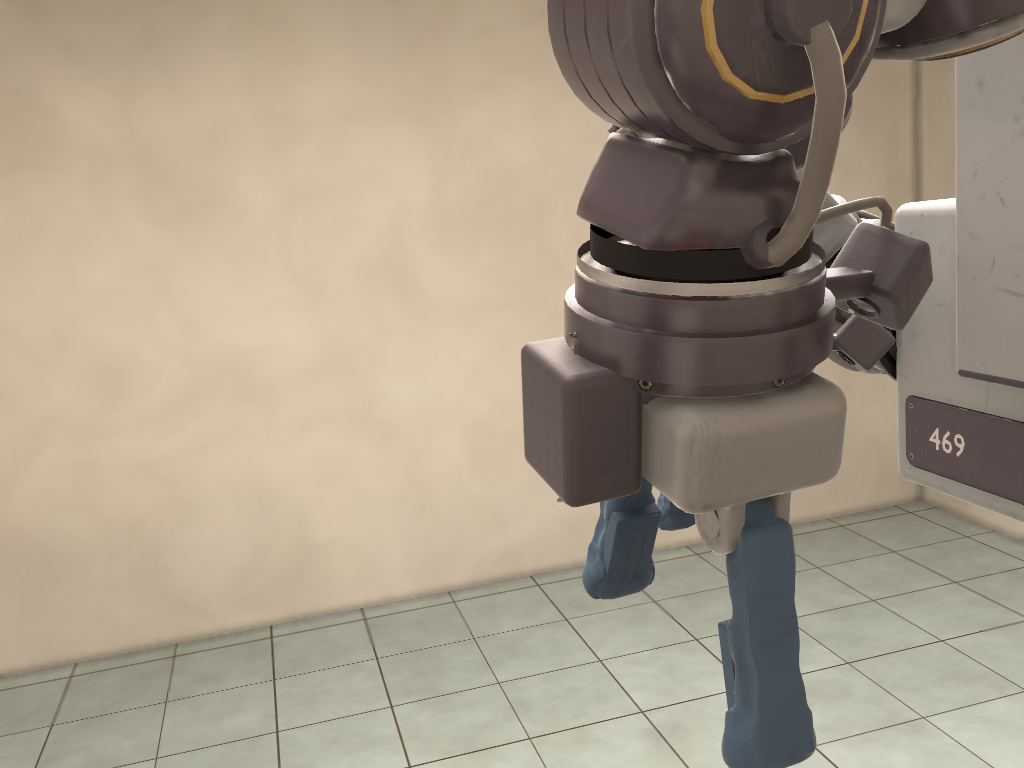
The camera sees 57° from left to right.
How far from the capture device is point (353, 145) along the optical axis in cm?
335.1

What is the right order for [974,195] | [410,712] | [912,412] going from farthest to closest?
1. [410,712]
2. [912,412]
3. [974,195]

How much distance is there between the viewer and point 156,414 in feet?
10.872

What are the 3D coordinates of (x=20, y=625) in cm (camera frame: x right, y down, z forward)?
(-172.1, 84.6, 330.1)

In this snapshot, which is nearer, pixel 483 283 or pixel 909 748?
pixel 909 748

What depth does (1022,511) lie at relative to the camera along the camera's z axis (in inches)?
23.74

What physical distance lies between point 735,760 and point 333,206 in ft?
10.759

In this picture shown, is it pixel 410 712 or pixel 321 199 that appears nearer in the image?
pixel 410 712

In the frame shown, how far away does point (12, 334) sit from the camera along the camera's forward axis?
3151mm

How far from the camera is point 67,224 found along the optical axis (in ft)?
10.316

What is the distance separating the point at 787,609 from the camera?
0.788ft

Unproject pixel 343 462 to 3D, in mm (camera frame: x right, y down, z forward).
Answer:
(-629, 293, 3518)

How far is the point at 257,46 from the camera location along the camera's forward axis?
321.6 centimetres

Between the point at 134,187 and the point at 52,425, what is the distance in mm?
860

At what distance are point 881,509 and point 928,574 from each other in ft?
2.415

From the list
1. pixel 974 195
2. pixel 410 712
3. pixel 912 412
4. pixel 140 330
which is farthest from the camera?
pixel 140 330

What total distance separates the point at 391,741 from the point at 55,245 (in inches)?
76.68

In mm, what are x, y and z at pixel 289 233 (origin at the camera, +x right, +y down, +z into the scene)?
(-788, -533, 3339)

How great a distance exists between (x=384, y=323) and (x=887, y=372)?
9.452 ft

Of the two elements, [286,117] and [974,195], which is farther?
[286,117]

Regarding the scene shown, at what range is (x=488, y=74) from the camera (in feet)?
11.284

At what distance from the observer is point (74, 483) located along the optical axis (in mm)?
3276

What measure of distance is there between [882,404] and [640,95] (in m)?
4.224
